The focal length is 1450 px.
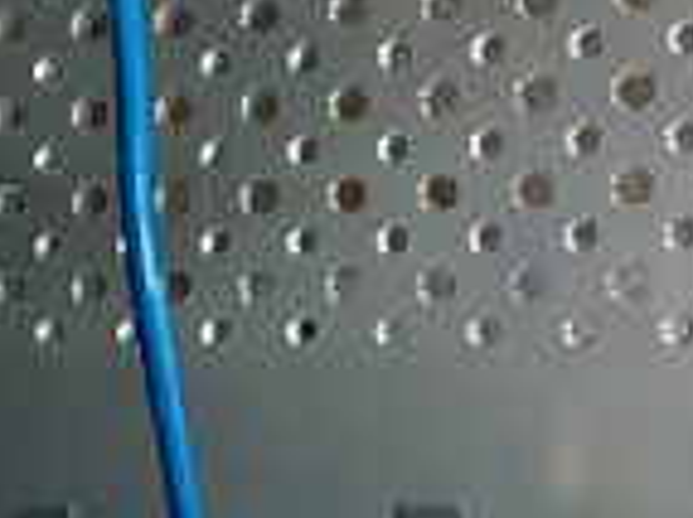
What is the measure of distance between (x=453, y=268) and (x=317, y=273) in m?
0.03

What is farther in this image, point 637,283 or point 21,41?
point 21,41

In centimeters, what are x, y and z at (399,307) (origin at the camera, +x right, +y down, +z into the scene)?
(1.2, 1.1, 32.4)

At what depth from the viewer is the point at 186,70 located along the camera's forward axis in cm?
33.3

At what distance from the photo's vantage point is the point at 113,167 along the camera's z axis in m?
0.33

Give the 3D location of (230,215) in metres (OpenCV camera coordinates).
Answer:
(-0.026, -0.010, 0.330)

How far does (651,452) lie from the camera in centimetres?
31.5

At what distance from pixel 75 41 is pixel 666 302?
0.472 feet

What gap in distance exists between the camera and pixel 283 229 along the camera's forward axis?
0.33m

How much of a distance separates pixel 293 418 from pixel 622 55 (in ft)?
0.34

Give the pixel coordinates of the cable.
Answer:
[138,196]

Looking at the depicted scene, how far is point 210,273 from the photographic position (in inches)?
12.99

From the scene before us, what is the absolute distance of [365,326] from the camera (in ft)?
1.06

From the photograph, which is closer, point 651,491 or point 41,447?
point 651,491

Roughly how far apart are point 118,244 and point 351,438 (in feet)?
0.23

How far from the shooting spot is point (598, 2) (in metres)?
0.32

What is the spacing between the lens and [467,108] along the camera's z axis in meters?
0.32
